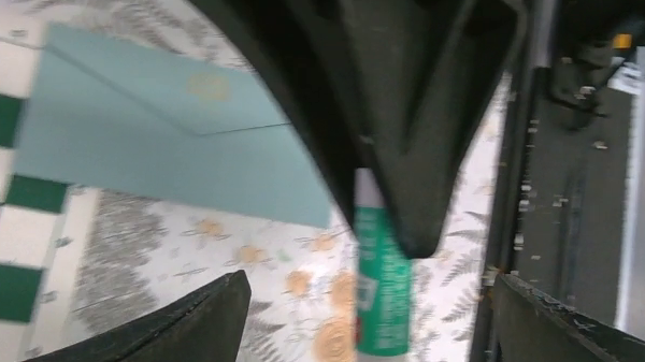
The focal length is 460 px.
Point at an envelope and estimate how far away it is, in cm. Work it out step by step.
Position in the image: (154, 125)
Edges: (169, 200), (194, 60)
Size in pixels = √((194 - 169)² + (200 - 60)²) = 142 px
Physical size ≈ 10.9 cm
Depth = focal length · physical size / size in pixels = 460 · 10.9 / 142 = 35.3 cm
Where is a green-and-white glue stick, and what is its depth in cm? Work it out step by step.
Position in the image: (385, 265)
Edges: (356, 284), (411, 284)
Size in pixels = 411 - 356 = 55 px
Physical size ≈ 1.7 cm
Depth = focal length · physical size / size in pixels = 460 · 1.7 / 55 = 14.2 cm
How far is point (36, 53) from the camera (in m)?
0.317
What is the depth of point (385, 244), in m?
0.142
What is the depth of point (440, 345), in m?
0.386
